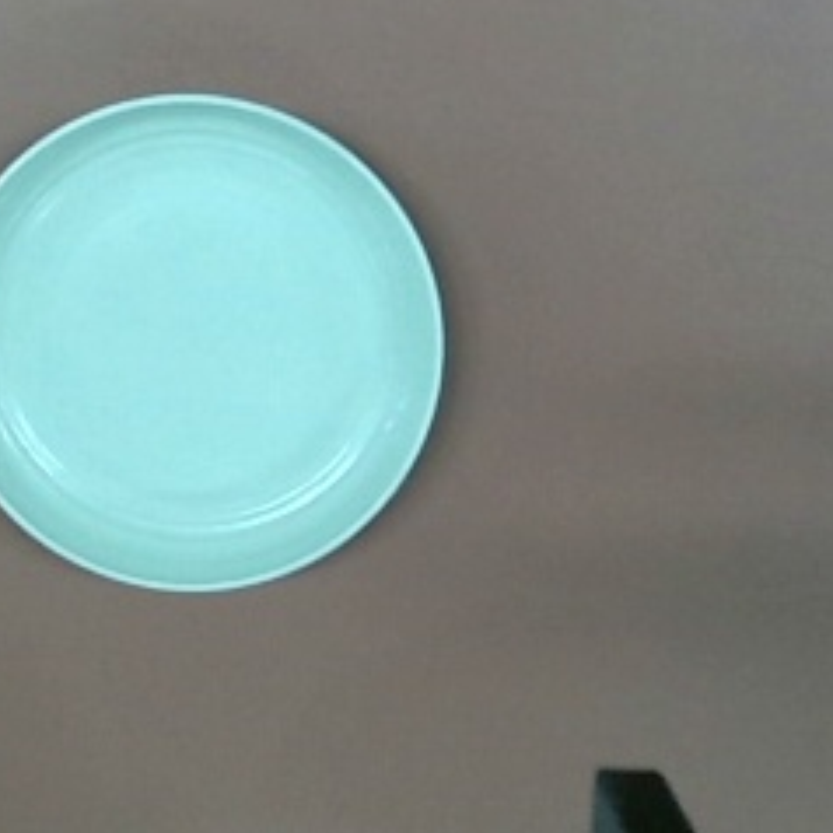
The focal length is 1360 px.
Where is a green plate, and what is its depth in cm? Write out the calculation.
Pixel: (194, 341)
Opposite edges: (190, 96), (190, 593)
Size in the image = 593 - 96 = 497 px
Physical size ≈ 20.0 cm
Depth = focal length * physical size / size in the image = 1360 * 20.0 / 497 = 54.7 cm
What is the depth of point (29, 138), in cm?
54.4
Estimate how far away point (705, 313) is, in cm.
55.1
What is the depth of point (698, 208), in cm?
54.4
